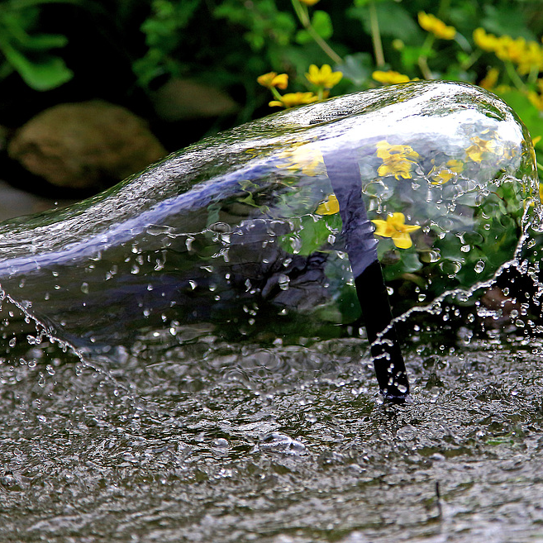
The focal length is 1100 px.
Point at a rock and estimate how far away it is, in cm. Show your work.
Pixel: (85, 145)
Endpoints: (7, 148), (161, 145)
Apparent size = √((161 - 7)² + (148 - 145)²) = 154 px
Physical size ≈ 17.9 cm
Distance = focal length × physical size / apparent size = 1100 × 17.9 / 154 = 127.9 cm
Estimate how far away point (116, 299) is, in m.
0.687
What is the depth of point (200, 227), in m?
0.677
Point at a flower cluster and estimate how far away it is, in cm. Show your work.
Pixel: (301, 97)
Endpoints: (259, 84), (342, 78)
Apparent size = √((342 - 259)² + (84 - 78)²) = 83 px
Physical size ≈ 6.0 cm
Distance = focal length × physical size / apparent size = 1100 × 6.0 / 83 = 79.5 cm
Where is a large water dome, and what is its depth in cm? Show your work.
Pixel: (284, 226)
Endpoints: (3, 288), (532, 169)
Apparent size = √((532 - 3)² + (288 - 169)²) = 542 px
Physical size ≈ 33.6 cm
Distance = focal length × physical size / apparent size = 1100 × 33.6 / 542 = 68.2 cm
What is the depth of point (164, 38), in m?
1.247
